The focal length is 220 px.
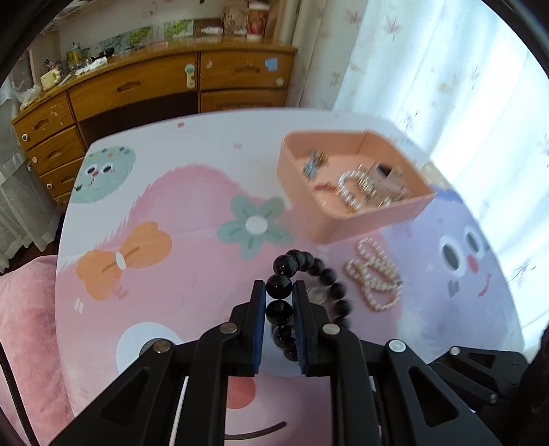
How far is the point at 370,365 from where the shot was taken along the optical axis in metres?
0.059

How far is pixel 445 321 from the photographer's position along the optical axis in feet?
0.564

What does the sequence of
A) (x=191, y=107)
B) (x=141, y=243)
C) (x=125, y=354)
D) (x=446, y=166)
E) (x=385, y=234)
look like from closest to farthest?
1. (x=125, y=354)
2. (x=141, y=243)
3. (x=385, y=234)
4. (x=446, y=166)
5. (x=191, y=107)

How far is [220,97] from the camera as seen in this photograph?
67.4 centimetres

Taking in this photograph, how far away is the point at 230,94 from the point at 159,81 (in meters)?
0.264

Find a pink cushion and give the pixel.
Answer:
[23,329]

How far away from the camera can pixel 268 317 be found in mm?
110

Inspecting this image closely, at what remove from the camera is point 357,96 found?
18.09 inches

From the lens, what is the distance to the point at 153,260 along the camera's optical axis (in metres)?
0.171

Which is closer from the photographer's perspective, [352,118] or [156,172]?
[156,172]

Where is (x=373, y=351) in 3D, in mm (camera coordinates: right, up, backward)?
(36, -47, -63)

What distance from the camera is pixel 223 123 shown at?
0.310m

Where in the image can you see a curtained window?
(452, 83)

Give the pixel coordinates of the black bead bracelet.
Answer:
(313, 269)

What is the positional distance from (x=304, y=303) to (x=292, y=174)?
146 mm

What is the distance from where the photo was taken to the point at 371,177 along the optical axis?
0.251 m

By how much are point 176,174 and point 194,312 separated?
16.1 centimetres

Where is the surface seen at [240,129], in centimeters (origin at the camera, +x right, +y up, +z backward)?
(-5.1, 14.2, -30.5)

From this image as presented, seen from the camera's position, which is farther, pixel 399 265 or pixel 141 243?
pixel 399 265

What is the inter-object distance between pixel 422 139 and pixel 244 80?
0.604 meters
